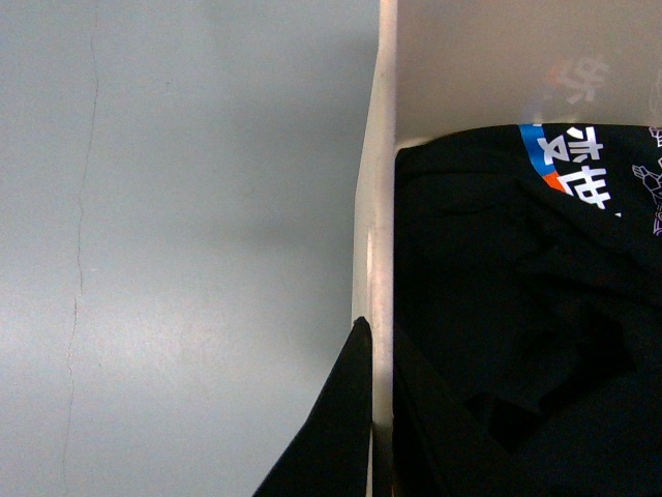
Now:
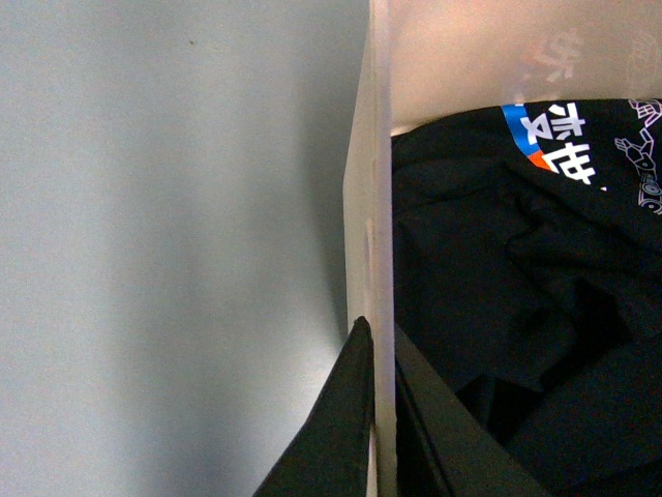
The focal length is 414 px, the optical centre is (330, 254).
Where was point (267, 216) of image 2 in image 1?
[298, 215]
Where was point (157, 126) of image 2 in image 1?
[192, 122]
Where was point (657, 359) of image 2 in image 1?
out of view
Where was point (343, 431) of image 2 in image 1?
on the gripper
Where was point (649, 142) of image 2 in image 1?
out of view
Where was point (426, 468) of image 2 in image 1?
on the gripper
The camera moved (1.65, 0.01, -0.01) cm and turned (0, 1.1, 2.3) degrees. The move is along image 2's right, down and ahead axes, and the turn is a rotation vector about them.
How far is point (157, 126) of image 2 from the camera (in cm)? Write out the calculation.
Same point in image 1: (192, 122)
Lens distortion: small
Corrected for the turn = (192, 122) rotated by (0, -1.1, -2.3) degrees = (178, 127)
Disparity in x = 178 - 157 = 21 px
Pixels from centre = 178 - 330 = -152 px
Depth = (focal length * move right - pixels from centre * move ahead) / disparity = (414 * 1.65 - (-152) * (-0.01)) / 21 = (683.1 - 1.52) / 21 = 681.58 / 21 = 32.5 cm
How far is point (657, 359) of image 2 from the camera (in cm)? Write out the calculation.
Same point in image 1: out of view, so can't triangulate
Estimated depth: about 23.4 cm
